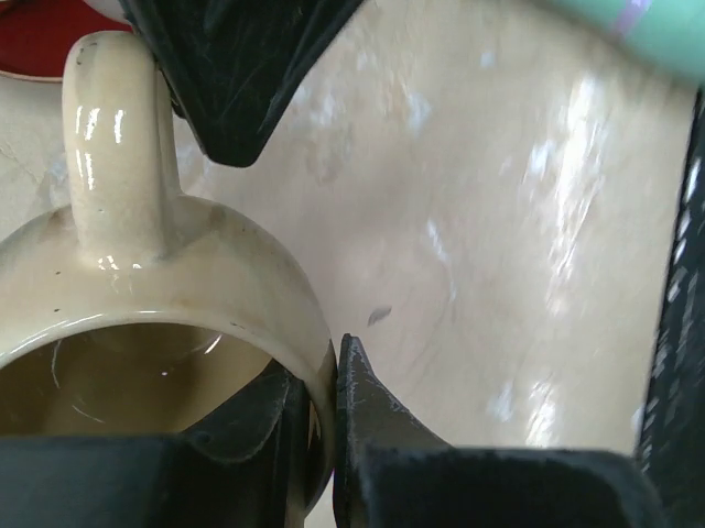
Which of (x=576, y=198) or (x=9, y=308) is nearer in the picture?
(x=9, y=308)

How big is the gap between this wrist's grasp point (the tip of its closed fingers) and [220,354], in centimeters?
3.5

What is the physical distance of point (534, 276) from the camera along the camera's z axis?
0.813 feet

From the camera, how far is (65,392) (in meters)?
0.136

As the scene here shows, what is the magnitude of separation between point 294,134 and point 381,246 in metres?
0.081

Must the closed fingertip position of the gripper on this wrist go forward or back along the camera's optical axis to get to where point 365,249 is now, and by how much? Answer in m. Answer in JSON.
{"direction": "forward", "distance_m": 0.111}

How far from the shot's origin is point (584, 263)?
0.245 m

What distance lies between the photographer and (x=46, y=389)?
0.131 metres

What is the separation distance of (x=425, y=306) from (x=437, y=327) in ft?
0.042

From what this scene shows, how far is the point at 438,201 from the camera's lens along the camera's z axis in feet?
0.840

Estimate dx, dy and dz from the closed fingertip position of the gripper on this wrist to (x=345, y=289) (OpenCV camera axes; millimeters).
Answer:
(5, -11, 112)

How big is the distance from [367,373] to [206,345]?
69 millimetres

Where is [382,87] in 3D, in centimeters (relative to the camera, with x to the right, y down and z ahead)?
(1.7, -9.8, 26.4)

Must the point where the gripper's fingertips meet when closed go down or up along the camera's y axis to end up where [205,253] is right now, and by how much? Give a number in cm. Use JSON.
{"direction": "up", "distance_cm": 2.8}

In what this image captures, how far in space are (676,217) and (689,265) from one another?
0.025 m

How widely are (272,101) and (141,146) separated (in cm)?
3.5

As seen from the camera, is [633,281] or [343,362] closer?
[343,362]

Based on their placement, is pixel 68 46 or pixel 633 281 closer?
pixel 633 281

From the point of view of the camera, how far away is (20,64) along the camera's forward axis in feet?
0.920

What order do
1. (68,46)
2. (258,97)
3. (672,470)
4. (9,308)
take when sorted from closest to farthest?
(9,308)
(258,97)
(672,470)
(68,46)

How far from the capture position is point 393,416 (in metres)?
0.084

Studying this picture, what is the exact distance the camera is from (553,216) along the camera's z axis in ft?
0.815

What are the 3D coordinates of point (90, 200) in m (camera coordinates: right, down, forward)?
(-0.048, -0.012, 0.086)

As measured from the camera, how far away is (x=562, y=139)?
250 millimetres

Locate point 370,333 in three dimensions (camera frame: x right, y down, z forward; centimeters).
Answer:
(1.0, 3.8, 25.7)

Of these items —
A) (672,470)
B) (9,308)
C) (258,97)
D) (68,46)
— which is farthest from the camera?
(68,46)
